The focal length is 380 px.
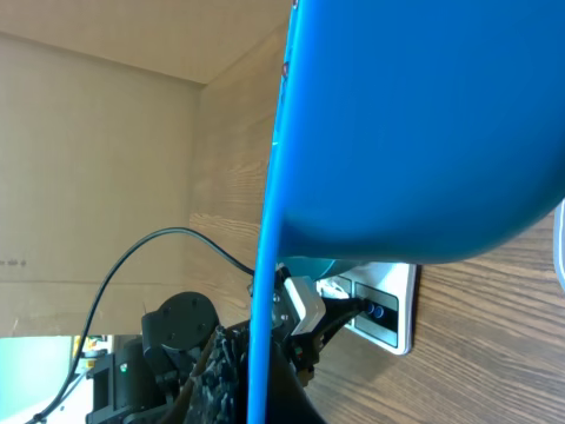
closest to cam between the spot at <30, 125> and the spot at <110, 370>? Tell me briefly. The closer one is the spot at <110, 370>.
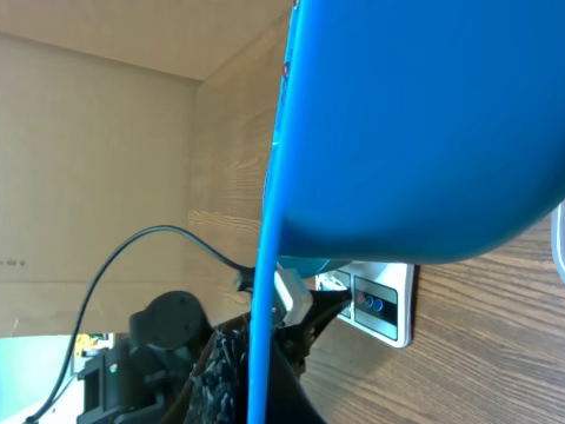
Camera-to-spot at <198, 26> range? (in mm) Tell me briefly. I'd say 774mm.
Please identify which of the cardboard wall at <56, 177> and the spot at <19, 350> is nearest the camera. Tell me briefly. Looks like the cardboard wall at <56, 177>.
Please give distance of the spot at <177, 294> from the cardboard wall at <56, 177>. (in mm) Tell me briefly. Roughly 822mm.
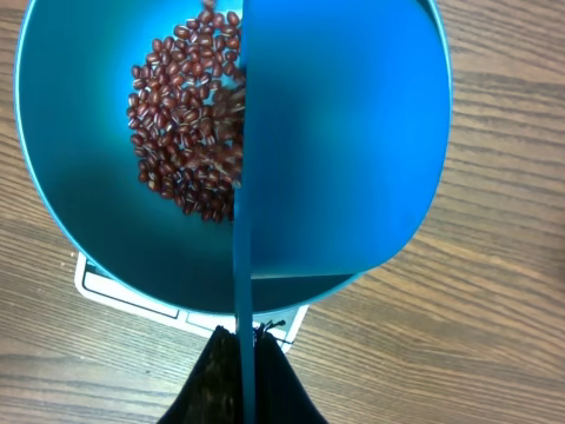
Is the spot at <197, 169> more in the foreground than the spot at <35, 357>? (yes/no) yes
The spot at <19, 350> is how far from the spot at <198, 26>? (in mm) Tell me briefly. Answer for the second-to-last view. roughly 3783mm
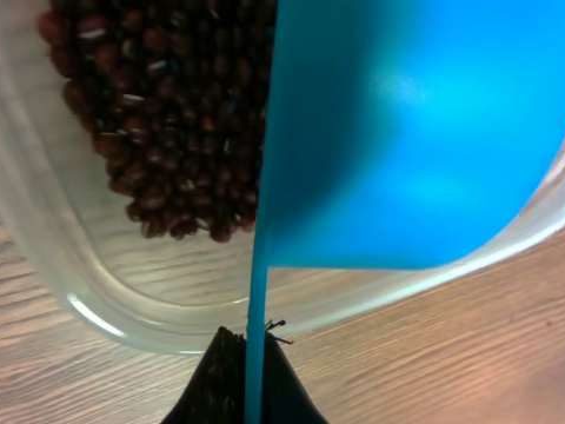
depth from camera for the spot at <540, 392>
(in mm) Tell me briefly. 356mm or so.
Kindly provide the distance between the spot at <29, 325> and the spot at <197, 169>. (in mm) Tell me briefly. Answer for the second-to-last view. Around 189mm.
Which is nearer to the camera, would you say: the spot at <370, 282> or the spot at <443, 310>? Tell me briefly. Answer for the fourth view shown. The spot at <370, 282> is closer.
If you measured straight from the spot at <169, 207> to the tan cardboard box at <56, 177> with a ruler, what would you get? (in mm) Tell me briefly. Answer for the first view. About 320mm.
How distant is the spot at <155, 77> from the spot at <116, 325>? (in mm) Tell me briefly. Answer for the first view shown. They're about 733mm apart.
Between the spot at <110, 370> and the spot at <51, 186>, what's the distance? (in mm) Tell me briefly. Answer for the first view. Looks like 778mm.
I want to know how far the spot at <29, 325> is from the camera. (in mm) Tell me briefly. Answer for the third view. Depth: 266mm.
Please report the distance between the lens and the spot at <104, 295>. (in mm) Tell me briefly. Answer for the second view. Looks like 1058mm.
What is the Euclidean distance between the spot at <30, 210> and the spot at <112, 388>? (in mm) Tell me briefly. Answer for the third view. Approximately 145mm.
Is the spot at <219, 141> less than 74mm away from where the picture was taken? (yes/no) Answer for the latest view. no
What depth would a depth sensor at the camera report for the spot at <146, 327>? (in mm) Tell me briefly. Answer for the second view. Approximately 324mm.
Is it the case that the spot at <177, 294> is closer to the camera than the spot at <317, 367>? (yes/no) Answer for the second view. yes
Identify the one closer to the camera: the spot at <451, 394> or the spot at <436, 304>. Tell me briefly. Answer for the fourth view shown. The spot at <436, 304> is closest.
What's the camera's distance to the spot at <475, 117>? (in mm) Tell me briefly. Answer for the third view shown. Estimated at 252mm.
